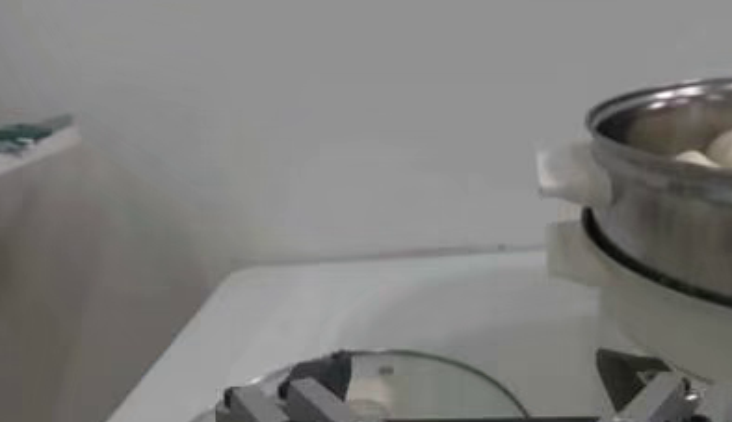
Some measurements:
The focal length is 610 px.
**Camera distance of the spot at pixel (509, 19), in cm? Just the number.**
66.5

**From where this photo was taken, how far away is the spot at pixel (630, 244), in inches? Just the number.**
13.9

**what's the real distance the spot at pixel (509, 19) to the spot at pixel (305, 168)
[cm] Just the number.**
29.7

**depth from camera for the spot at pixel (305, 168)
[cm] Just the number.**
76.5

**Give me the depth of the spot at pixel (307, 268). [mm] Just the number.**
793

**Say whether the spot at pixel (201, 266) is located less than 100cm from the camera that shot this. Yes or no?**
yes

